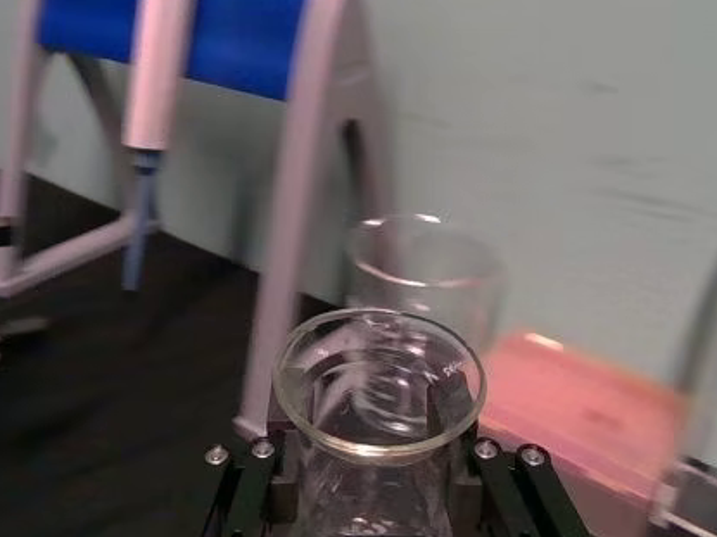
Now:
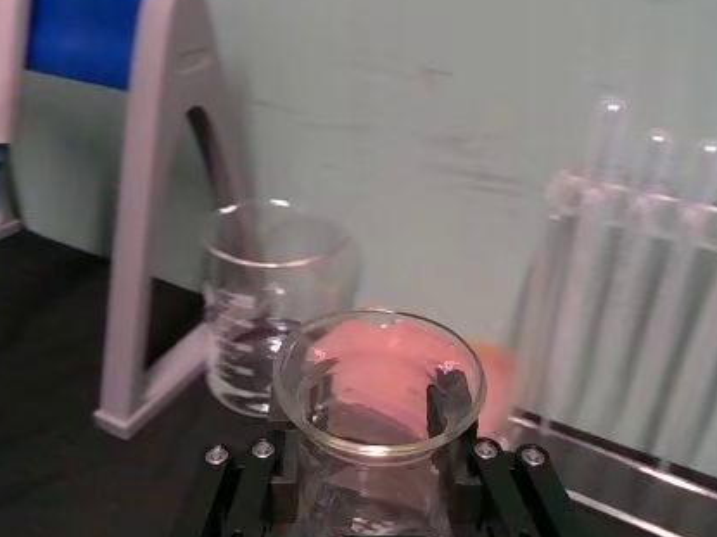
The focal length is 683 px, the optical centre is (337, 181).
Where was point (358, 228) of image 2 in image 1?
[507, 249]
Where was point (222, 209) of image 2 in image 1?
[368, 222]
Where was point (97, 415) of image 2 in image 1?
[237, 421]
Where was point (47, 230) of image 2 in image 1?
[183, 233]
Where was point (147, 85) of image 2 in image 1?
[306, 96]
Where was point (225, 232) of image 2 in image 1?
[366, 245]
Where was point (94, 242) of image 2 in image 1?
[229, 247]
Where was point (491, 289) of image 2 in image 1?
[655, 322]
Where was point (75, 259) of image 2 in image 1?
[210, 263]
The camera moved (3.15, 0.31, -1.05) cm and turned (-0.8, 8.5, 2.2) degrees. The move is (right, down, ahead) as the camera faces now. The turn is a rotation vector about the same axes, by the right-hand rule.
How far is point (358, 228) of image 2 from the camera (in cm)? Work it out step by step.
Same point in image 1: (507, 249)
Lens distortion: small
With the camera's turn undone = (507, 249) rotated by (0.8, -8.5, -2.2) degrees = (405, 233)
Parallax in x = 405 - 358 = 47 px
Pixels from centre = 405 - 337 = 68 px
Depth = (focal length × move right - pixels from centre × move ahead) / parallax = (683 × 3.15 - 68 × (-1.05)) / 47 = (2151.45 - (-71.4)) / 47 = 2222.85 / 47 = 47.3 cm
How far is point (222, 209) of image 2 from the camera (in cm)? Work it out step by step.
Same point in image 1: (368, 222)
Lens distortion: small
With the camera's turn undone = (368, 222) rotated by (0.8, -8.5, -2.2) degrees = (268, 213)
Parallax in x = 268 - 222 = 46 px
Pixels from centre = 268 - 337 = -69 px
Depth = (focal length × move right - pixels from centre × move ahead) / parallax = (683 × 3.15 - (-69) × (-1.05)) / 46 = (2151.45 - 72.45) / 46 = 2079 / 46 = 45.2 cm
